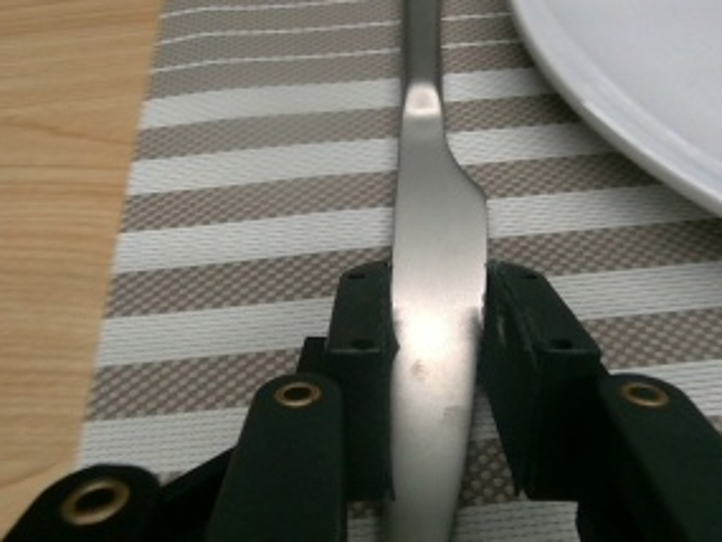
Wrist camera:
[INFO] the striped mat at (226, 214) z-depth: 5.3 in.
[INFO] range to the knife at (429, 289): 3.9 in.
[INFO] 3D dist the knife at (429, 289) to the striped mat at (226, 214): 2.3 in.
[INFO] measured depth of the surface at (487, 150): 5.5 in.
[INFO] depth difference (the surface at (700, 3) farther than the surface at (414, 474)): 2.8 in.
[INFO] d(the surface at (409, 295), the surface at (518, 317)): 1.0 in.
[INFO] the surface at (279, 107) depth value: 5.9 in.
